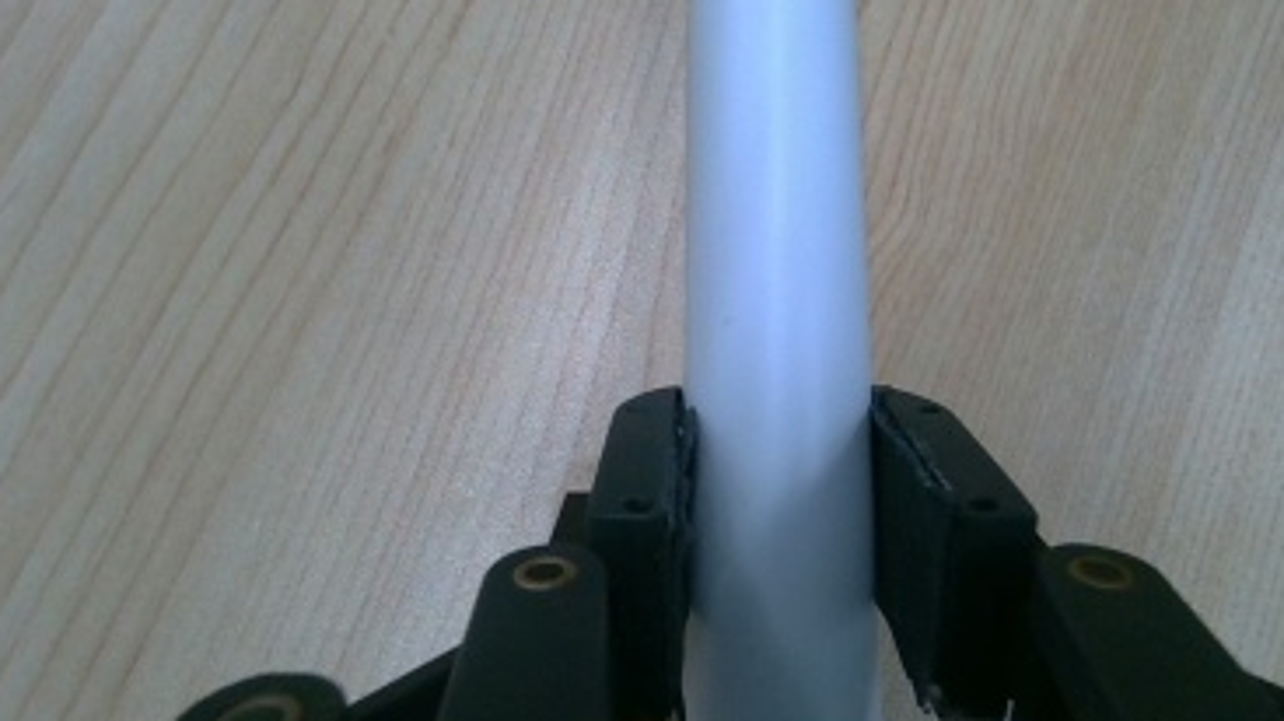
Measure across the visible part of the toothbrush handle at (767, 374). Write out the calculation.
Actual span ~ 2.2 cm
Edges: (687, 375), (869, 373)
Span in pixels = sqrt((869 - 687)**2 + (375 - 373)**2) = 182 px
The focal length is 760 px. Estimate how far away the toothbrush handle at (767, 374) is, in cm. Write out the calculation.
Distance from the camera = focal length * actual span / span in pixels = 760 * 2.2 / 182 = 9.2 cm
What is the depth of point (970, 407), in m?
0.119
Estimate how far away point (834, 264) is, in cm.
8.9
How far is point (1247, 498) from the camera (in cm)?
11.9
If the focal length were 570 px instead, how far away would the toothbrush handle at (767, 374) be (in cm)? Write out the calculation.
Distance from the camera = focal length * actual span / span in pixels = 570 * 2.2 / 182 = 6.9 cm
